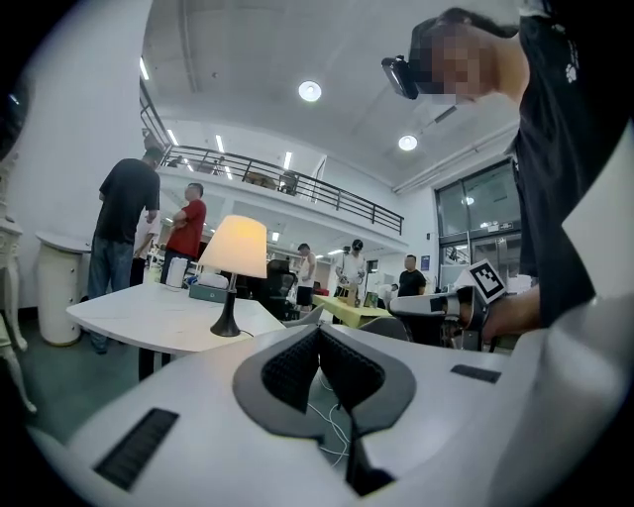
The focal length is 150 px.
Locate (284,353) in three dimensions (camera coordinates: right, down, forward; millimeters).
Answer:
(-17, 54, 71)

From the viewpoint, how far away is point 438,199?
12.562 ft

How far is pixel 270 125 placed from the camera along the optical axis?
3.389 metres

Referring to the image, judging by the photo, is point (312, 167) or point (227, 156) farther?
point (312, 167)

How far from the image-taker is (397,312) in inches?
7.64

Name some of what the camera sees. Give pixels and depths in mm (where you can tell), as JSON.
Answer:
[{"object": "teal box", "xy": [210, 292], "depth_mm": 659}, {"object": "mezzanine railing", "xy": [287, 184], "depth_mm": 3704}, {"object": "white table", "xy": [130, 315]}]

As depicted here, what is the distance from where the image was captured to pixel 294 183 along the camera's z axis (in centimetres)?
368.0

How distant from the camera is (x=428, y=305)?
0.578 ft

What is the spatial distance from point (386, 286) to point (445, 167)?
155.11 inches

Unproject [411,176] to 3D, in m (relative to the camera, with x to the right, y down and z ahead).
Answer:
(3.150, -2.571, 4.196)

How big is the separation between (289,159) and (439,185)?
478.8 cm

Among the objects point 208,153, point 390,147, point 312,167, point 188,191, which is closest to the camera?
point 188,191

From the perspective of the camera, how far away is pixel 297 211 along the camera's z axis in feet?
11.401

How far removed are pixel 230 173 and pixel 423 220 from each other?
5541 mm

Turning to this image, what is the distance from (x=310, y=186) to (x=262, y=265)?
12.901ft

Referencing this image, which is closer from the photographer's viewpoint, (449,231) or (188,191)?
(188,191)

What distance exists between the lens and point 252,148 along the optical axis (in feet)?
12.645

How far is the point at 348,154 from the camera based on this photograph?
163.61 inches
